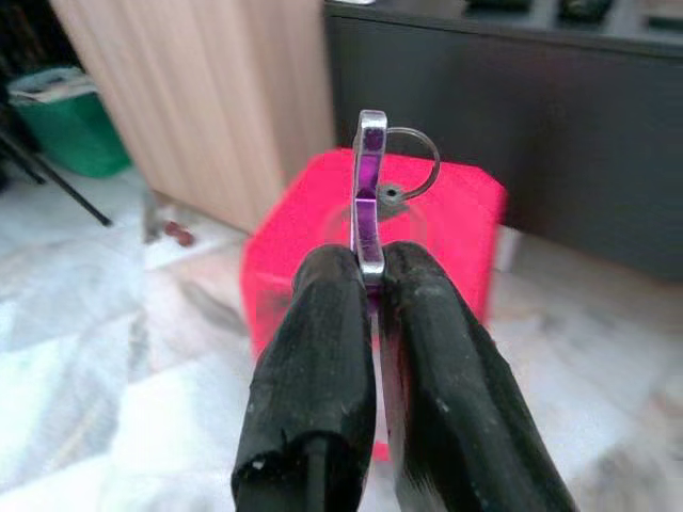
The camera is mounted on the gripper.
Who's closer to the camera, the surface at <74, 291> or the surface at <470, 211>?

surface at <470, 211>

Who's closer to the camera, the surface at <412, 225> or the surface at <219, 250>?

surface at <412, 225>

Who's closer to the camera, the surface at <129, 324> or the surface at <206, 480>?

surface at <206, 480>

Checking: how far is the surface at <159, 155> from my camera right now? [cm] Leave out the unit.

108.3

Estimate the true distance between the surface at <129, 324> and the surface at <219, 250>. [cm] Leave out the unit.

28.4

